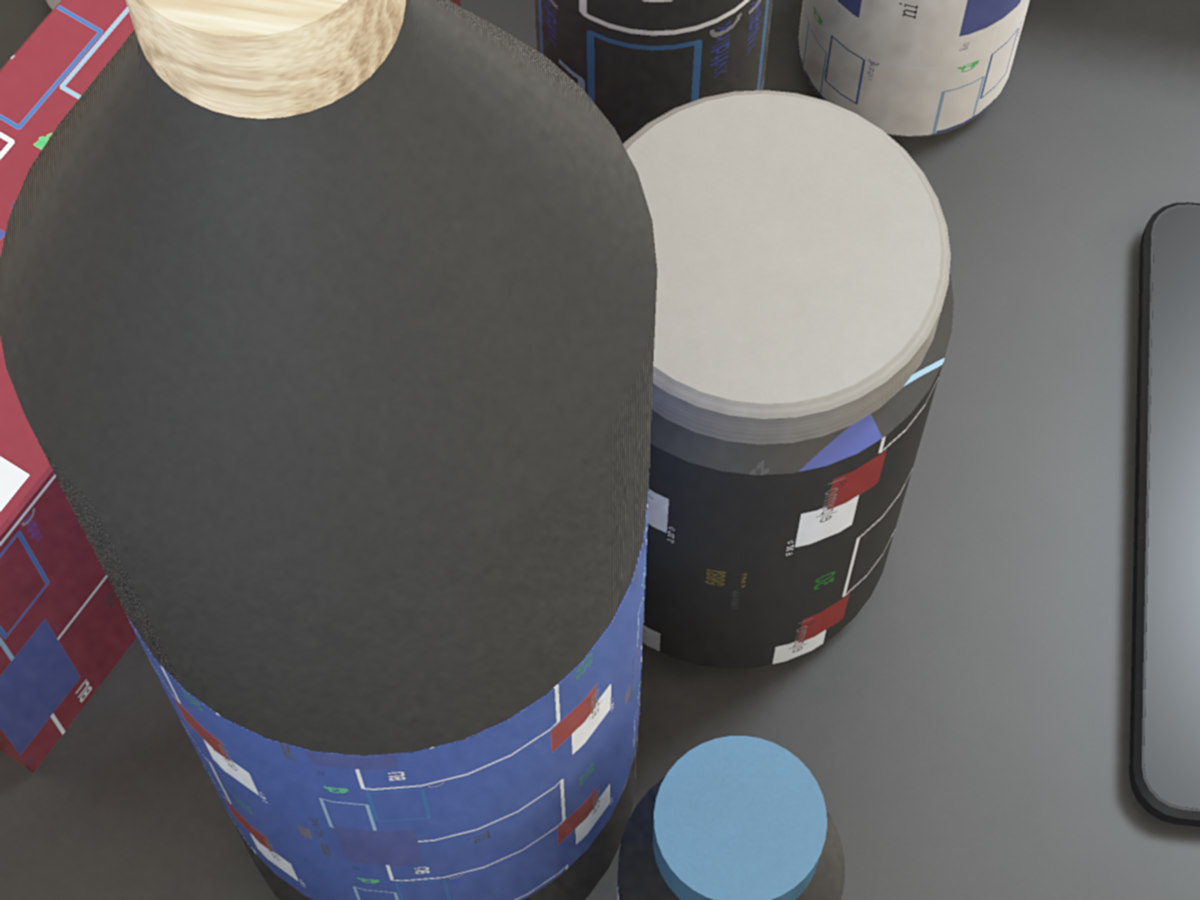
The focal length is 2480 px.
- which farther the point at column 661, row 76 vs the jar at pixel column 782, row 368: The point at column 661, row 76.
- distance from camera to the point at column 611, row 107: 55 centimetres.
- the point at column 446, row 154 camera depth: 29 centimetres.
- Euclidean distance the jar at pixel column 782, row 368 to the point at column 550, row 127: 13 centimetres.
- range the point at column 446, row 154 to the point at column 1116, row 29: 37 centimetres.
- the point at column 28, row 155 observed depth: 50 centimetres.
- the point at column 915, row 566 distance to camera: 56 centimetres.
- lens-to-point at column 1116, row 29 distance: 62 centimetres.
